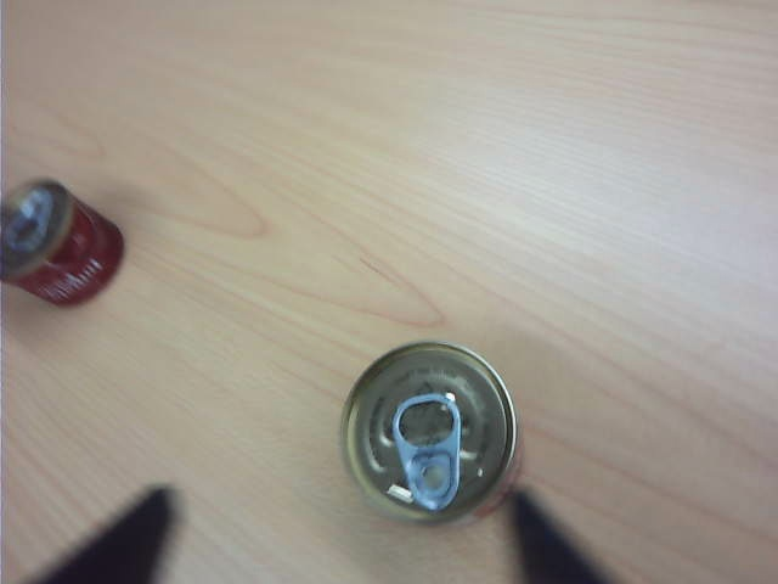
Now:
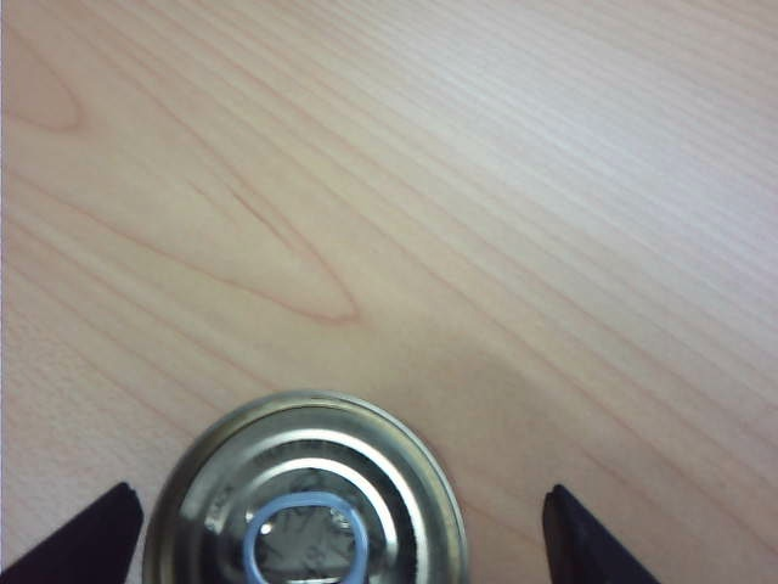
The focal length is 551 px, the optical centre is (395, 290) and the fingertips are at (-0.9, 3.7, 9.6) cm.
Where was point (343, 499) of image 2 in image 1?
[444, 397]
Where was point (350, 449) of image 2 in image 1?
[446, 371]
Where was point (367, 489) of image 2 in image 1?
[458, 391]
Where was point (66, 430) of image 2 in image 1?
[270, 409]
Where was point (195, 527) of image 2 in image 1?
[365, 420]
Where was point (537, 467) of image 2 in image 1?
[567, 399]
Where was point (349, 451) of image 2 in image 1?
[446, 372]
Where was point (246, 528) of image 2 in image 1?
[393, 418]
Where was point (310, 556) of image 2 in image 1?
[430, 428]
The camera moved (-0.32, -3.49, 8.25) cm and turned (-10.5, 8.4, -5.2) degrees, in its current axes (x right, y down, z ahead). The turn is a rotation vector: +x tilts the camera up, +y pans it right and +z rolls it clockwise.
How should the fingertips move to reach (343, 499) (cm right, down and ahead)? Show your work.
In image 1: (444, 397)
Lens distortion: small
Without the rotation = (444, 397) rotated by (10.5, -8.4, 5.2) degrees = (358, 295)
Parallax in y = 295 - 499 = -204 px
Pixels from centre = 295 - 290 = 5 px
Depth = (focal length × move down - pixels from centre × move ahead) / parallax = (551 × (-3.49) - 5 × 8.25) / (-204) = (-1922.99 - 41.25) / (-204) = -1964.24 / (-204) = 9.6 cm
Right of the camera = (x - centre x) × depth / focal length = (343 - 395) × 9.6 / 551 = -0.9 cm
Down from the camera = (y - centre y) × depth / focal length = (499 - 290) × 9.6 / 551 = 3.6 cm
From the fingertips = (right, down, depth) - fingertips = (-0.9, 3.6, 9.6) - (-0.9, 3.7, 9.6) = (0.0, -0.1, 0.0) cm
Would closing now pinch that exact spot? yes
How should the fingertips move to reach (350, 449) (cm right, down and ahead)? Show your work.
In image 1: (446, 371)
Lens distortion: small
Without the rotation = (446, 371) rotated by (10.5, -8.4, 5.2) degrees = (362, 270)
Parallax in y = 270 - 449 = -179 px
Pixels from centre = 270 - 290 = -20 px
Depth = (focal length × move down - pixels from centre × move ahead) / parallax = (551 × (-3.49) - (-20) × 8.25) / (-179) = (-1922.99 - (-165)) / (-179) = -1757.99 / (-179) = 9.8 cm
Right of the camera = (x - centre x) × depth / focal length = (350 - 395) × 9.8 / 551 = -0.8 cm
Down from the camera = (y - centre y) × depth / focal length = (449 - 290) × 9.8 / 551 = 2.8 cm
From the fingertips = (right, down, depth) - fingertips = (-0.8, 2.8, 9.8) - (-0.9, 3.7, 9.6) = (0.1, -0.9, 0.2) cm
Would closing now pinch that exact spot? maybe
